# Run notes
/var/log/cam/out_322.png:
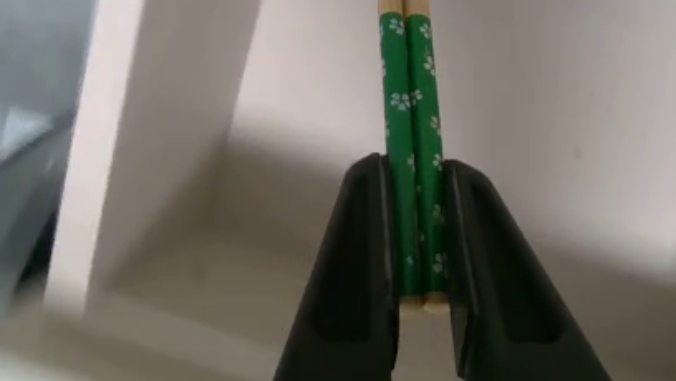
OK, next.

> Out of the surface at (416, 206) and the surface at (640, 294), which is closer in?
The surface at (416, 206)
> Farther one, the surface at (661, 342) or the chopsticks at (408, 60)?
The surface at (661, 342)
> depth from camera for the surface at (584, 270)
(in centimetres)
33.7 cm
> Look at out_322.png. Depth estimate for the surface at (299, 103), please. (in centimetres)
33.7 cm
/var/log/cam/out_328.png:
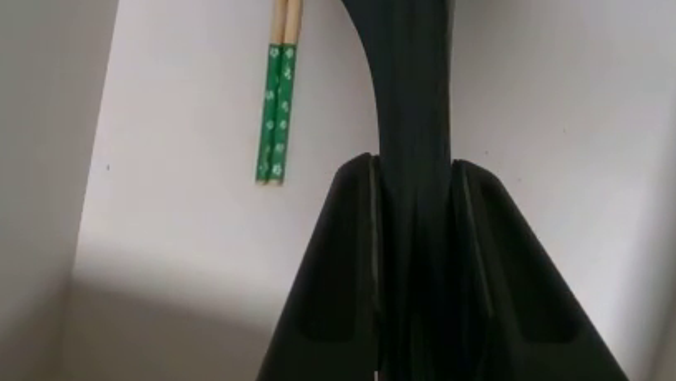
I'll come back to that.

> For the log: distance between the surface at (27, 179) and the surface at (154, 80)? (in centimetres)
7.9 cm
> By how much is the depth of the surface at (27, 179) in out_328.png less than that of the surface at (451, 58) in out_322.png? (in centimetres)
5.9 cm
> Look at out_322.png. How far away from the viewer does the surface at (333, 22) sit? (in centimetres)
32.2 cm
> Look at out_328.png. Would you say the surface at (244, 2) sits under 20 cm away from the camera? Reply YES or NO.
NO
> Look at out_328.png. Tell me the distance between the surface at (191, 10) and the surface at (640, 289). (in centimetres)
27.9 cm
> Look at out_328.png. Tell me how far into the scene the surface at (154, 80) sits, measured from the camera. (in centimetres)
29.5 cm
